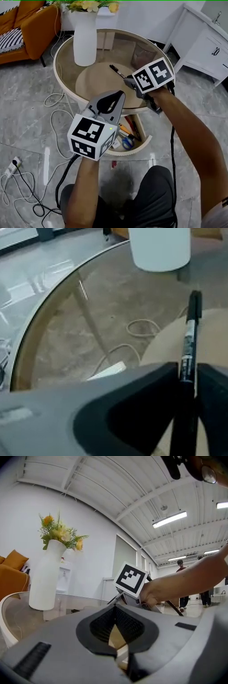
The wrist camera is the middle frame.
* **distant one of the surface at (181, 237), the surface at (146, 371):** The surface at (181, 237)
* **the surface at (80, 230) observed depth:** 260 centimetres
* **the surface at (219, 417) distance from viewpoint:** 8 centimetres
* **the surface at (62, 241) range from camera:** 230 centimetres
* **the surface at (62, 241) → the surface at (72, 244) length:** 44 centimetres
